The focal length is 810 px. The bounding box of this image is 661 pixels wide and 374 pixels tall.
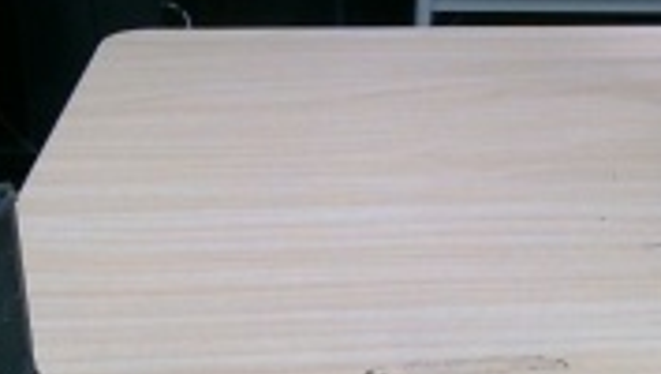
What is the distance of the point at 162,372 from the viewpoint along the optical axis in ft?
0.73

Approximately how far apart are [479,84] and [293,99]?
0.10 metres

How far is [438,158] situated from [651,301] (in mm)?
116

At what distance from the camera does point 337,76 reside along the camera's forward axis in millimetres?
428

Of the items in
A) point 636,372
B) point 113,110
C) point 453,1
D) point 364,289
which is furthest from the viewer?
point 453,1

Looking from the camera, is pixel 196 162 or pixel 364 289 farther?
pixel 196 162

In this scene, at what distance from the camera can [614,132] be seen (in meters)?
0.37

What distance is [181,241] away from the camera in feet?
0.93

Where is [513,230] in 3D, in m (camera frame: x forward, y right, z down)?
(0.292, 0.066, 0.015)

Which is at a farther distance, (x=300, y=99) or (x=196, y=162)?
(x=300, y=99)

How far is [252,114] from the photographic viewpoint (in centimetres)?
38.4

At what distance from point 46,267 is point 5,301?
0.647ft

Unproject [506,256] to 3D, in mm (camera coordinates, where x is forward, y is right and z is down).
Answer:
(277, 60, 23)

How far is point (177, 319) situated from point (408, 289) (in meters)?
0.07

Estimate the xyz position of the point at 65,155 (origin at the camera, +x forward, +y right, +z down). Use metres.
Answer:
(0.342, -0.112, -0.014)

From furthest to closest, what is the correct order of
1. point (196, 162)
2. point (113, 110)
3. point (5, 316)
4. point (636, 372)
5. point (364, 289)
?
point (113, 110) > point (196, 162) > point (364, 289) > point (636, 372) > point (5, 316)

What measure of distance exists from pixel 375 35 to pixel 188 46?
112 millimetres

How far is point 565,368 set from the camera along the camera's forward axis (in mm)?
225

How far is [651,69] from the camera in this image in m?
0.45

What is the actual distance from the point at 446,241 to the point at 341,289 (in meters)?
0.05

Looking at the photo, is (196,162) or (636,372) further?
(196,162)

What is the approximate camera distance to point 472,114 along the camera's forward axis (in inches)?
15.25

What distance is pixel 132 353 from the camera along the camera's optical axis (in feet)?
0.75
